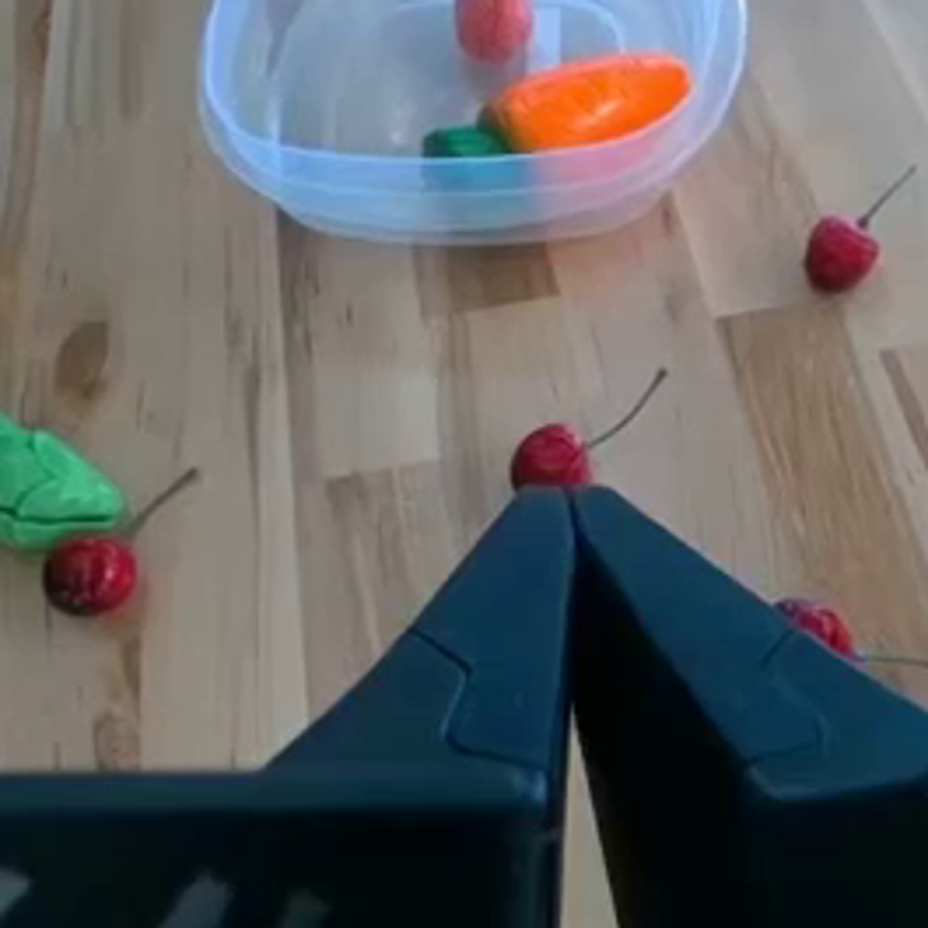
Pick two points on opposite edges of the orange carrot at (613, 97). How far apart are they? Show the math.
Real size ≈ 6.4 cm
Edges: (500, 116), (690, 85)
Size in pixels = √((690 - 500)² + (116 - 85)²) = 193 px
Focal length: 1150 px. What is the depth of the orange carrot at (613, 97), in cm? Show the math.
Distance from the camera = focal length · real size / size in pixels = 1150 · 6.4 / 193 = 38.1 cm
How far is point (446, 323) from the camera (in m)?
0.364
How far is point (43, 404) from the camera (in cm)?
36.4
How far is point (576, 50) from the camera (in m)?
0.414
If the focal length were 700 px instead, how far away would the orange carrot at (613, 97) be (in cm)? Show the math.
Distance from the camera = focal length · real size / size in pixels = 700 · 6.4 / 193 = 23.2 cm
